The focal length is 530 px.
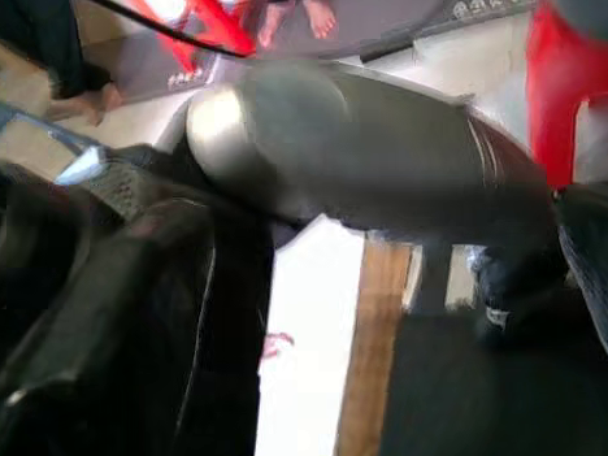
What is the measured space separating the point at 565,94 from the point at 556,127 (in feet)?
0.188

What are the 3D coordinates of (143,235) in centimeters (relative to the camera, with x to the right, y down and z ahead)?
(-2.4, 0.1, 8.0)

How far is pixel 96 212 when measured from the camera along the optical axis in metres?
0.173

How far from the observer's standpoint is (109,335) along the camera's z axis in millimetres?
63

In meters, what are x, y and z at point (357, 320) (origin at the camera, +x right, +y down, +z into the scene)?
(0.148, 0.248, 1.431)

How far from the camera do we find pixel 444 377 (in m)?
0.781

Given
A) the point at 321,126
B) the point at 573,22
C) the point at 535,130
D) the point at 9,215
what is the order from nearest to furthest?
the point at 9,215 < the point at 321,126 < the point at 573,22 < the point at 535,130

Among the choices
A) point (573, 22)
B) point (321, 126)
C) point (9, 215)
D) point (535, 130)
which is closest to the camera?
point (9, 215)

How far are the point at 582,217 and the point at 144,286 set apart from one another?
0.069 meters

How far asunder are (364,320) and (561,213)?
1.355 metres

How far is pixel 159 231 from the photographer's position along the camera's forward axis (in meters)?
0.082

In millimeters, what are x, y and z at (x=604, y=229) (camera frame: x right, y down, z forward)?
(47, 0, 79)

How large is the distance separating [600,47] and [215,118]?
13.34 inches

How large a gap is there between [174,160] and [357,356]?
120.9cm

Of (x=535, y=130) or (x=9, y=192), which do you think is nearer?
(x=9, y=192)

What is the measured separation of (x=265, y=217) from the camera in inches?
10.20

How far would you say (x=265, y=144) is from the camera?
9.33 inches

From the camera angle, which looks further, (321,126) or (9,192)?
(321,126)

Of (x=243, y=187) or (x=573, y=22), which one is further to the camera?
(x=573, y=22)

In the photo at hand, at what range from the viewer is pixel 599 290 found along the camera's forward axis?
83 mm

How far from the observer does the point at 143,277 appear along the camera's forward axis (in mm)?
71

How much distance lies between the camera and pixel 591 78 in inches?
17.29
